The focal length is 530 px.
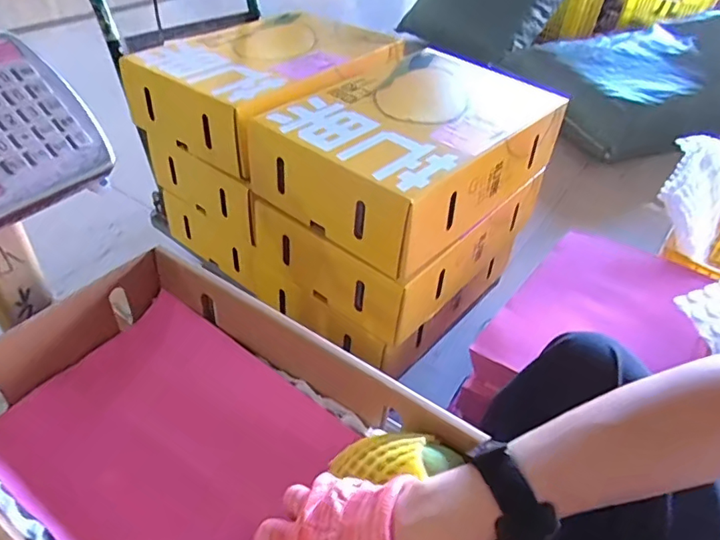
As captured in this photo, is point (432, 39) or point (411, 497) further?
point (432, 39)

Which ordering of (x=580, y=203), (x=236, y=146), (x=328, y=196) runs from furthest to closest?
(x=580, y=203) → (x=236, y=146) → (x=328, y=196)

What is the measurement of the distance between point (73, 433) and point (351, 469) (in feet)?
0.940

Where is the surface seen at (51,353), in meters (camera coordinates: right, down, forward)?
(-0.309, 0.084, 0.528)

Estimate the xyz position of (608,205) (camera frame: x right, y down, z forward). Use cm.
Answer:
(83.0, -21.6, 175.6)

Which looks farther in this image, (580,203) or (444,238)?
(580,203)

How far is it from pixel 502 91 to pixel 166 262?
62.3cm

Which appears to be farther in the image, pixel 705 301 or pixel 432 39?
pixel 432 39

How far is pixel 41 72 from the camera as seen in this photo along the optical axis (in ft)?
1.686

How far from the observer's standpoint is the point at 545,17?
6.945ft

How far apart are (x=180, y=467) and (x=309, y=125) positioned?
451mm

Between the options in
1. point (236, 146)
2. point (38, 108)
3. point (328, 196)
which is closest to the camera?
point (38, 108)

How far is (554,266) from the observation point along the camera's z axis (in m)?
0.843

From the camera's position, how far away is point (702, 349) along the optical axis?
763 mm

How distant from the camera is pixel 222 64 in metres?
0.857

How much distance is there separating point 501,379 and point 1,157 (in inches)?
24.51

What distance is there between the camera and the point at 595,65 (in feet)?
5.524

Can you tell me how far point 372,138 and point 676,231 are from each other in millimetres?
567

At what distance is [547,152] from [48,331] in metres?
0.772

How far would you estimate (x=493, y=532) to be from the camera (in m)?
0.297

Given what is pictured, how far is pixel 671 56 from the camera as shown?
178.7 cm

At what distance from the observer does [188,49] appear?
88.4 cm

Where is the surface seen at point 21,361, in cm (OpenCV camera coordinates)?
(-32.6, 8.8, 50.7)
